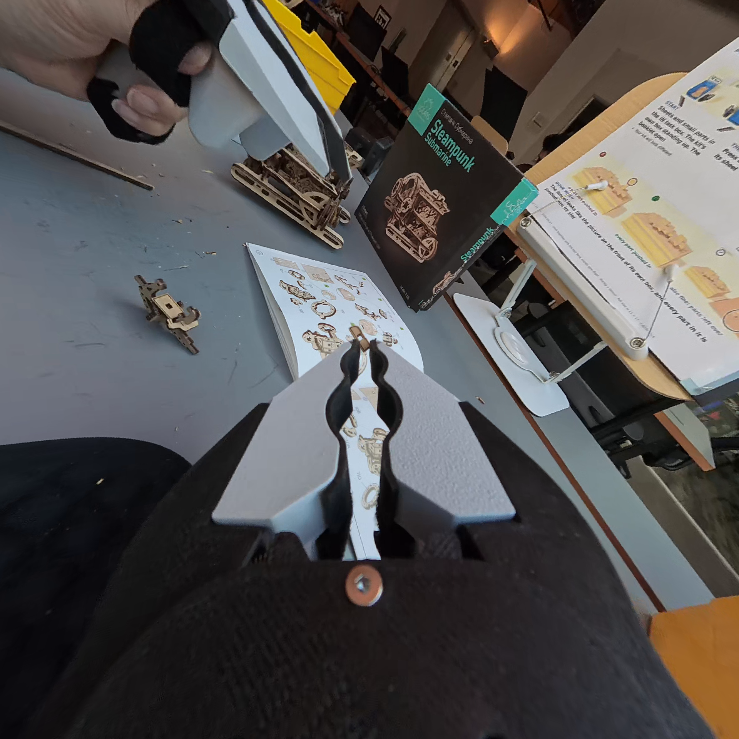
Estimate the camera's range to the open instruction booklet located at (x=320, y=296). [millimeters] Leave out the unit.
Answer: 277
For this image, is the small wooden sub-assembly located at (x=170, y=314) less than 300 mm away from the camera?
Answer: yes
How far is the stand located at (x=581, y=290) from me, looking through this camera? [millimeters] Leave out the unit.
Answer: 344
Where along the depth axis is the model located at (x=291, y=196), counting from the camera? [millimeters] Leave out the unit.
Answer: 335
